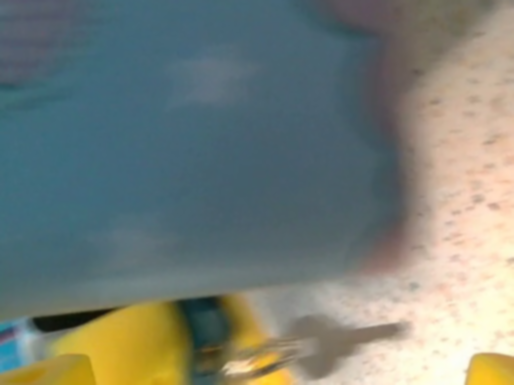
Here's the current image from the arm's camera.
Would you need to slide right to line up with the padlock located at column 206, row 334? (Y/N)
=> N
